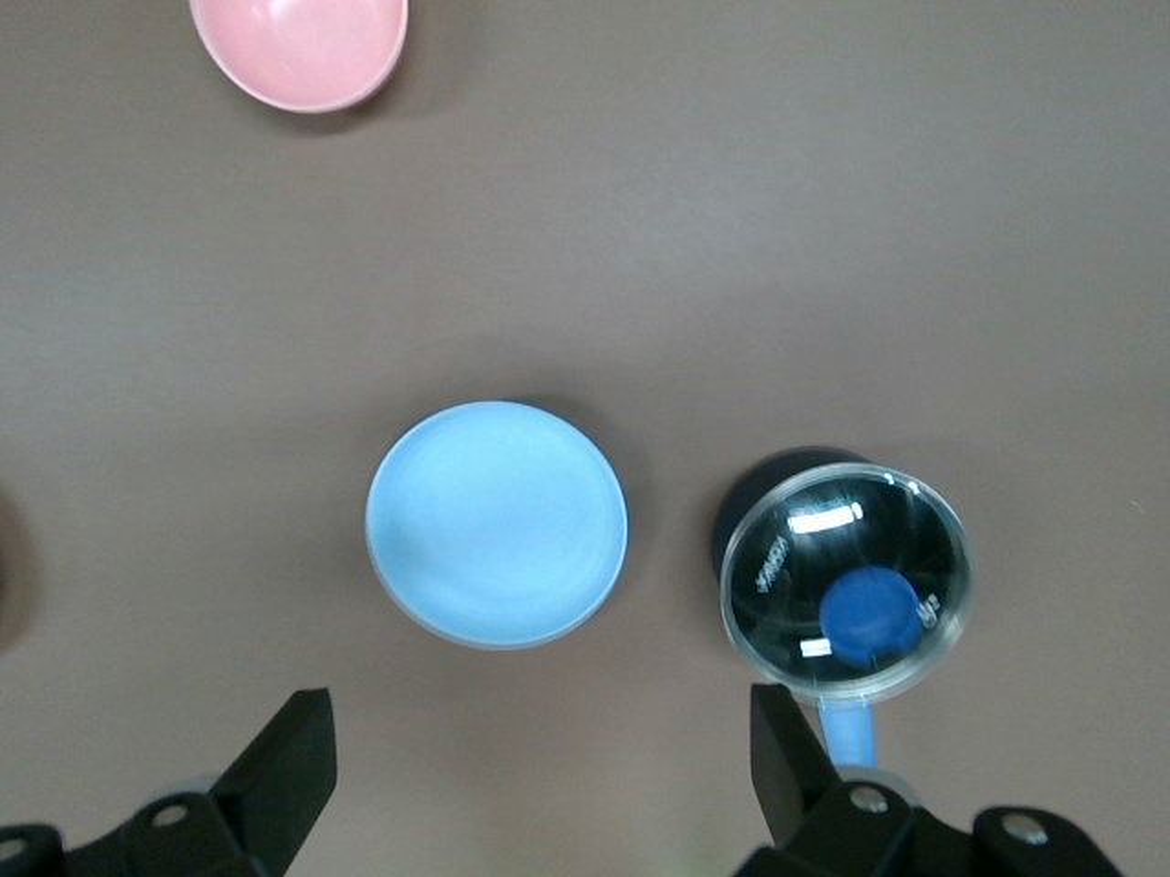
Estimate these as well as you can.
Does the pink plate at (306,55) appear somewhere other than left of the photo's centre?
No.
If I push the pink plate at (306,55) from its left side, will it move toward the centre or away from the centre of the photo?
Toward the centre.
